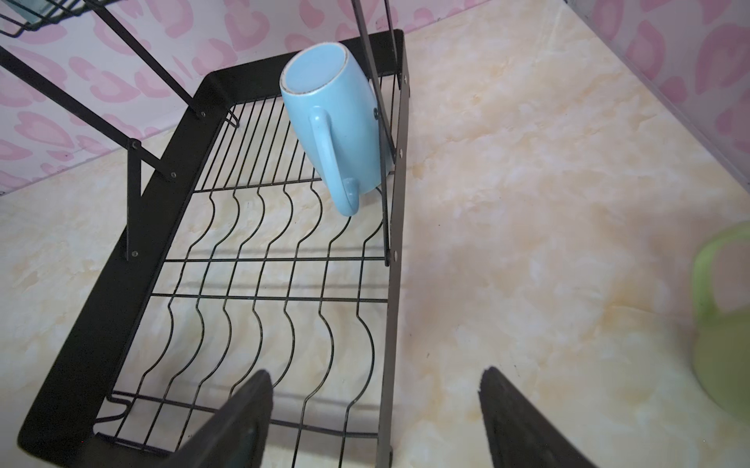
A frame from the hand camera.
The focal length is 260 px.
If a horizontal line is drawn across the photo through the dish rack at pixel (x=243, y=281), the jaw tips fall below it.
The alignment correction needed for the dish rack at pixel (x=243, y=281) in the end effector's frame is 13.6 cm to the left and 7.5 cm down.
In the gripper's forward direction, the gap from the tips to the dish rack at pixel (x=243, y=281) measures 16.1 cm.
